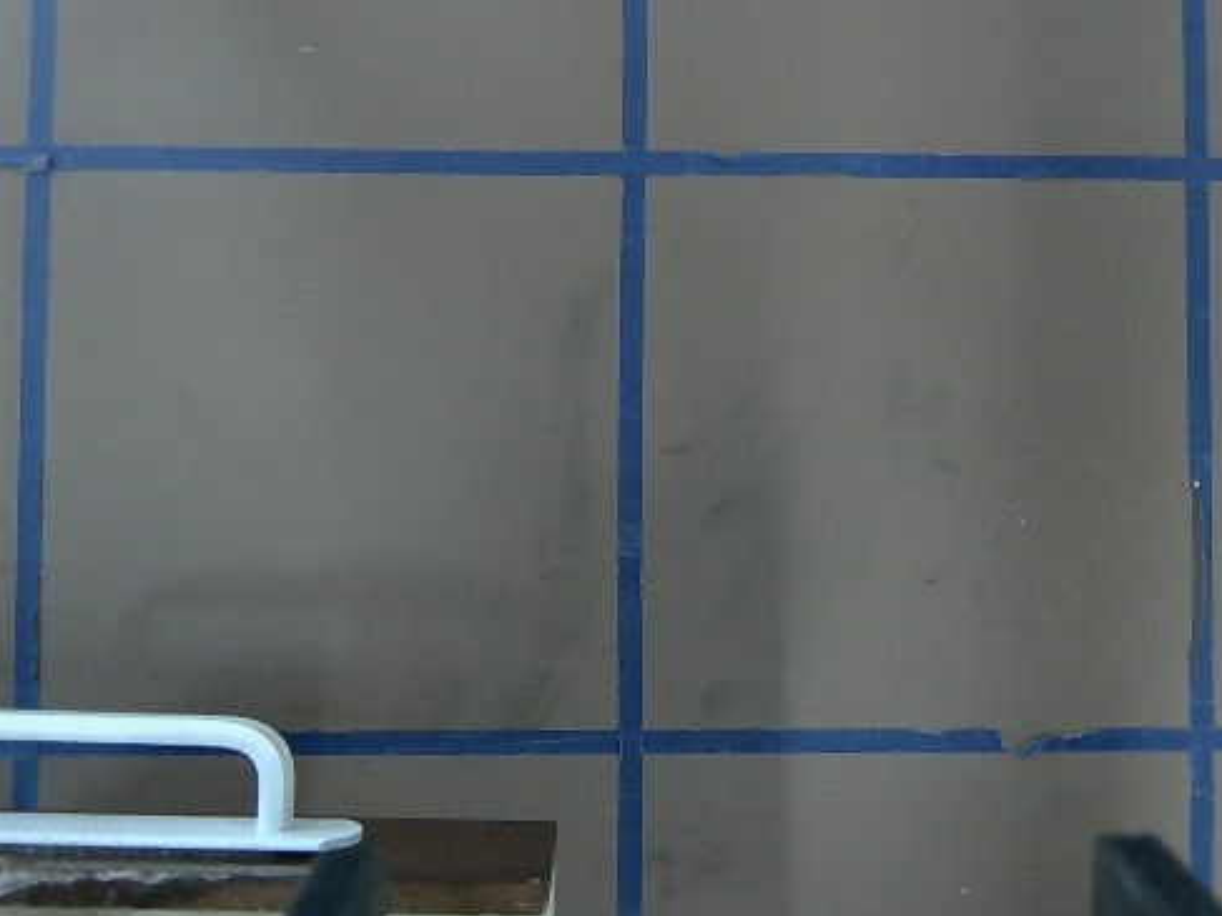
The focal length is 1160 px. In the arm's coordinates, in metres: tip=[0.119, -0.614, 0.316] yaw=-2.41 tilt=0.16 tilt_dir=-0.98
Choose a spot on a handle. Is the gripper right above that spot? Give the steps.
Handle: at (274, 829)
Where the gripper would land: (661, 631)
Gap right in the picture ≈ -0.114 m
Gap up in the picture ≈ -0.039 m
Picture right, in the arm's axes = (cos(yaw), sin(yaw)) = (cos(-2.41), sin(-2.41)) = (-0.744, -0.668)
Picture up, in the arm's axes = (-sin(yaw), cos(yaw)) = (0.668, -0.744)
Move = gap right × picture right + gap up × picture up = -0.114 × (-0.744, -0.668) + (-0.039) × (0.668, -0.744) = (0.059, 0.105) m
Goal = tip + move = (0.119, -0.614) + (0.059, 0.105) = (0.178, -0.509) m
Distance to move = √(0.059² + 0.105²) = 0.120 m
Lined up (within 0.02 m)? 0.120 ≥ 0.02, so no
